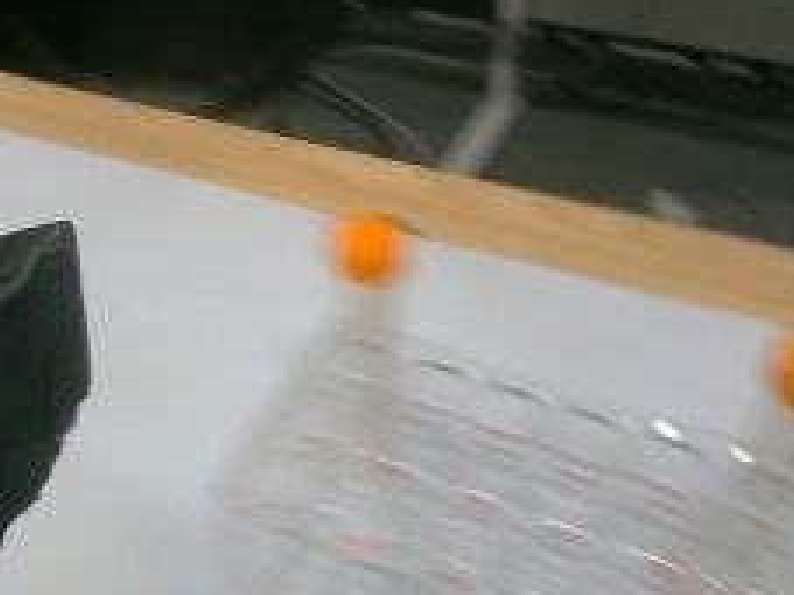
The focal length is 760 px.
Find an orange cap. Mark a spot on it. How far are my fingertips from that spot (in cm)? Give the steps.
Where the fingertips would meet: at (436, 267), depth: about 11.2 cm
Orange cap: at (369, 239), depth: about 21.5 cm
Ahead = object depth - fingertip depth = 21.5 - 11.2 = 10.3 cm
Right of the fingertips: about -1.1 cm
Down from the fingertips: about 0.0 cm
Distance = sqrt(ahead^2 + right^2 + down^2) = sqrt(10.3^2 + (-1.1)^2 + 0.0^2) = 10.4 cm
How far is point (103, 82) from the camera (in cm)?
166.3
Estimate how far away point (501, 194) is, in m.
0.48
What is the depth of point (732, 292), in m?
0.41
